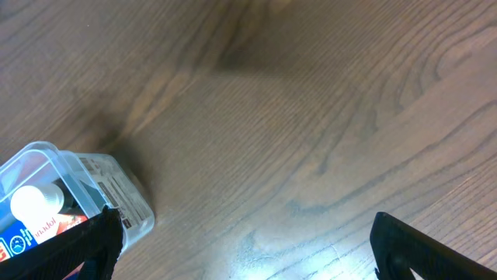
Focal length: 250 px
The forward offset of the container seen at column 45, row 173 from the gripper's fingertips along the tool axis is 129 mm.
Horizontally, the container seen at column 45, row 173 is offset from the gripper to the left.
